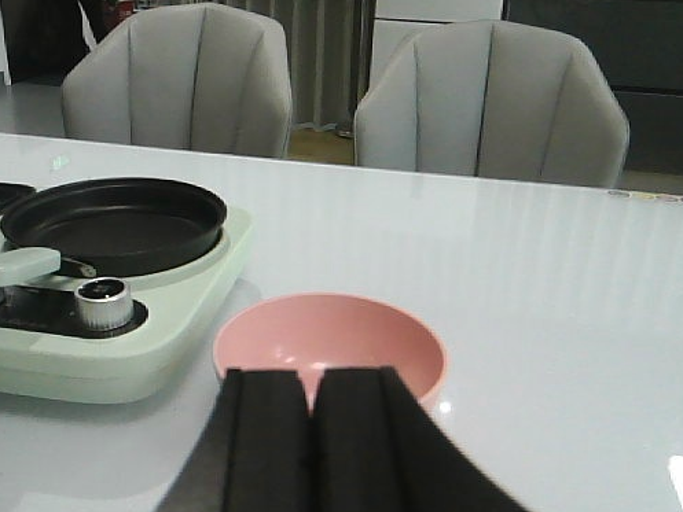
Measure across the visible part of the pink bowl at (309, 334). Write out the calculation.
Physical span ≈ 13.1 cm
Opposite edges: (215, 346), (447, 354)
Span in pixels = √((447 − 215)² + (354 − 346)²) = 232 px
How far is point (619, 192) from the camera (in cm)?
83.3
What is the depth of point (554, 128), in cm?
124.5
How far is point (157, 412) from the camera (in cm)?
41.7
